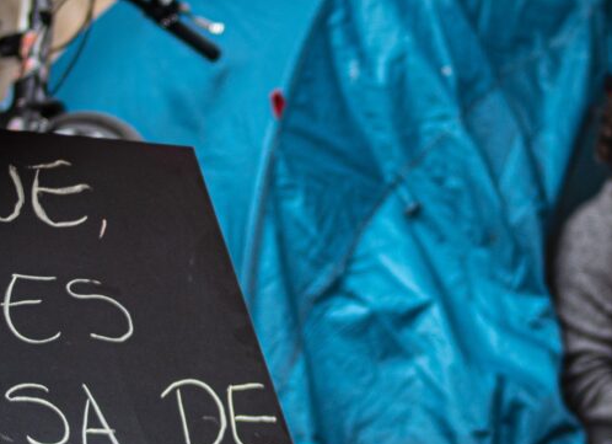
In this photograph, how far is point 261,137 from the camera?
149 inches

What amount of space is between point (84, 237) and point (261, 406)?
31cm

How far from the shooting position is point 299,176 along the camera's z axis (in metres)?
3.78

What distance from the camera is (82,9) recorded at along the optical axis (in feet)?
20.1

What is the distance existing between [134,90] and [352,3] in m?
0.64

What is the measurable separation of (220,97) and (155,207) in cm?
196

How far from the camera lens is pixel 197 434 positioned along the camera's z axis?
6.03 feet

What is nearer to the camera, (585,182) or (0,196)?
(0,196)

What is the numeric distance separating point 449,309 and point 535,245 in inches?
12.4

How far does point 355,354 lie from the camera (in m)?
3.76

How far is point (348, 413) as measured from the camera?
374cm

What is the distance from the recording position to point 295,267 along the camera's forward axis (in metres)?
3.77

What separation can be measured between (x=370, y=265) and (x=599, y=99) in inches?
32.8

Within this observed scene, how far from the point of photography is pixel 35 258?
1.85m

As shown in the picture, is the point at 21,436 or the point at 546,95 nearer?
the point at 21,436

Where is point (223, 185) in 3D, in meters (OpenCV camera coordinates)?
(-0.21, -0.09, 3.84)

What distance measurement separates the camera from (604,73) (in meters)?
4.14

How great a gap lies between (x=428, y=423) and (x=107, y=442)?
6.68 ft

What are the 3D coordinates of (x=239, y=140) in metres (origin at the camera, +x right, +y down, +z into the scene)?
(-0.17, -0.21, 3.83)

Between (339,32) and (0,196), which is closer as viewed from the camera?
(0,196)

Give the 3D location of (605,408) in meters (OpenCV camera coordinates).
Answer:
(0.78, 0.49, 3.95)
